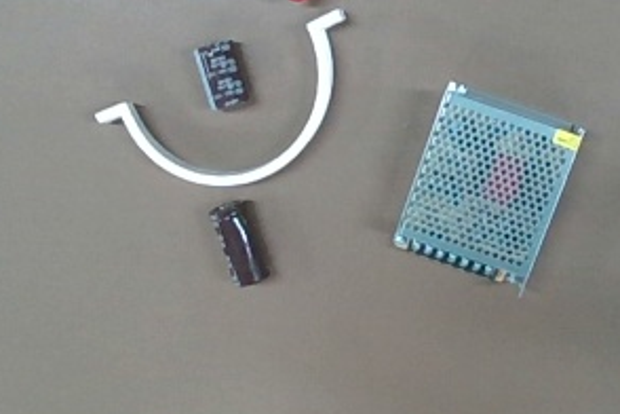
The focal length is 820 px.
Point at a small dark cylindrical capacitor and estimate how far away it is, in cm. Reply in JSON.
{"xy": [237, 231], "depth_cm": 61.3}
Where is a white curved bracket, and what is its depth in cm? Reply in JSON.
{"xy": [218, 178], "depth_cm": 60.8}
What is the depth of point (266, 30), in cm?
61.0
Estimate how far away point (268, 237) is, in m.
0.636
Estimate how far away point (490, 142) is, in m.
0.577
